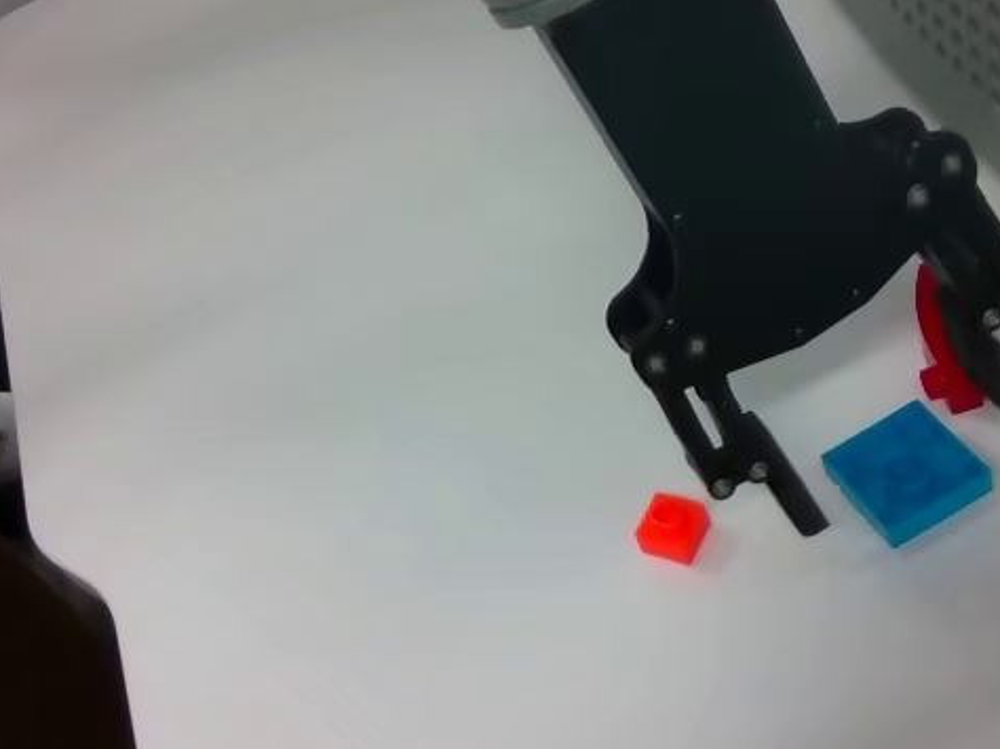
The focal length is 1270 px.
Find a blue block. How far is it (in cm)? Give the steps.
Location: (908, 473)
Edge pixels: (854, 505), (961, 441)
Size in the image = √((961 - 854)² + (505 - 441)²) = 125 px
Actual size ≈ 3.4 cm
Depth = focal length · actual size / size in the image = 1270 · 3.4 / 125 = 34.5 cm
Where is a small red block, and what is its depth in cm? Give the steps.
Location: (674, 526)
Edge pixels: (643, 518), (703, 538)
Size in the image = √((703 - 643)² + (538 - 518)²) = 63 px
Actual size ≈ 1.8 cm
Depth = focal length · actual size / size in the image = 1270 · 1.8 / 63 = 36.3 cm
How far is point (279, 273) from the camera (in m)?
0.501
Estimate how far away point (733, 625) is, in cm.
34.4
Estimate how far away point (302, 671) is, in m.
0.379
